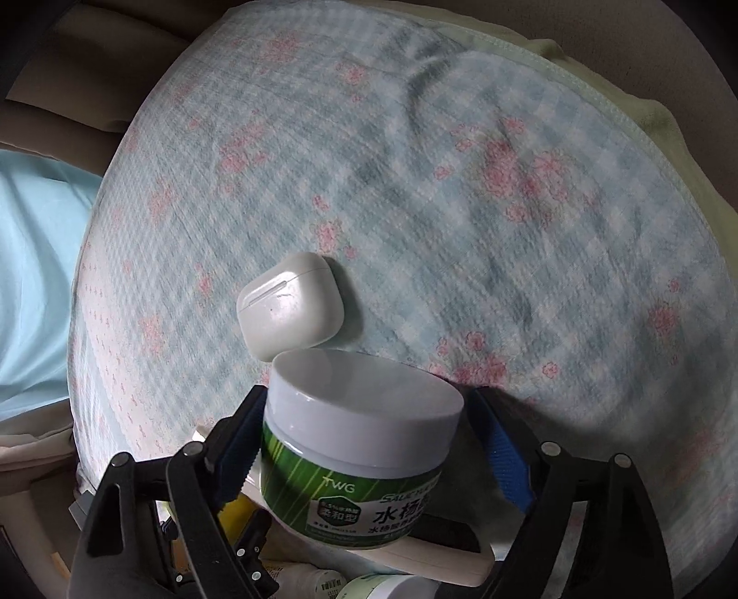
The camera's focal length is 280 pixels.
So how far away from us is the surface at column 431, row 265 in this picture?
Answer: about 11.0 cm
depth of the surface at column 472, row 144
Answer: about 10.1 cm
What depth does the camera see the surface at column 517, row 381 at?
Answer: about 10.0 cm
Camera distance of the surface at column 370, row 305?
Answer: about 12.2 cm
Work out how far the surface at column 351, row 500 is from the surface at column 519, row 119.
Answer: about 15.9 cm
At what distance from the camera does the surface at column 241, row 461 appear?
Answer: about 7.5 cm
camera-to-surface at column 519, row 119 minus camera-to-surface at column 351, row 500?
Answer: about 2.5 cm
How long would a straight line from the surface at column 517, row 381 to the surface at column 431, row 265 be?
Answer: about 5.9 cm
